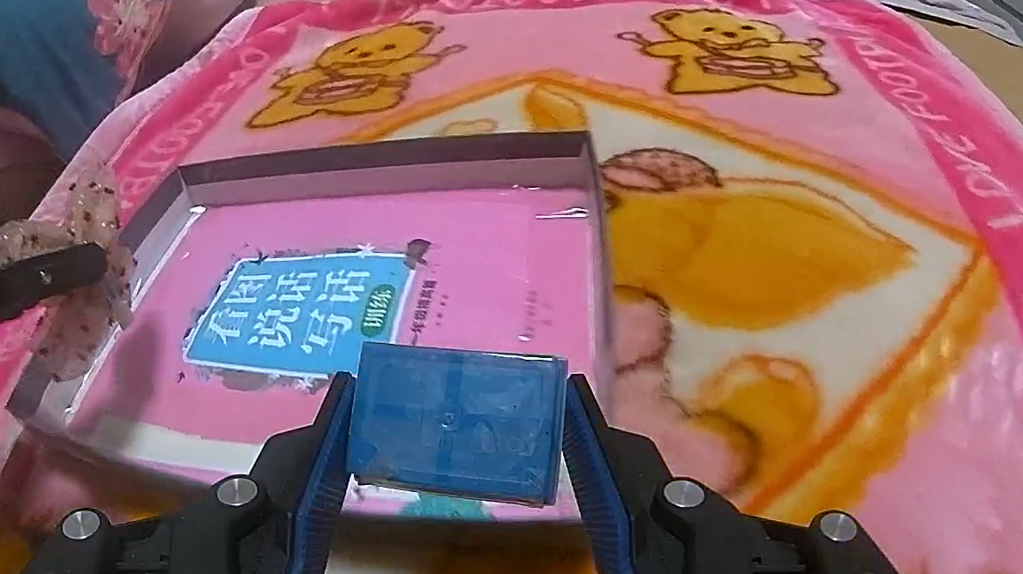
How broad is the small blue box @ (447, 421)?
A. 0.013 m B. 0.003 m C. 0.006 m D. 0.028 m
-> D
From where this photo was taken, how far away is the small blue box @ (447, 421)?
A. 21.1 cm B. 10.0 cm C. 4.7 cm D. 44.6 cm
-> B
